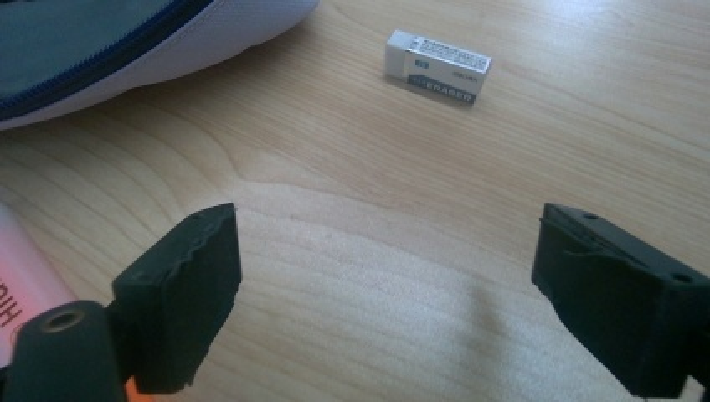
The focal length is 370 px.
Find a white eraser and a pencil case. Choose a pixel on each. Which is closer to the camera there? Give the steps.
White eraser: at (437, 67), depth ≈ 15.1 cm
Pencil case: at (151, 51), depth ≈ 12.1 cm
Depths: 12.1 < 15.1
Answer: pencil case
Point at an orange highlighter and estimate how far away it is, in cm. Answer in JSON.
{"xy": [29, 268], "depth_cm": 11.4}
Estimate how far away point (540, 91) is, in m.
0.16
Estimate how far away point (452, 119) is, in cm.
15.5
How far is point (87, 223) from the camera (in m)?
0.14
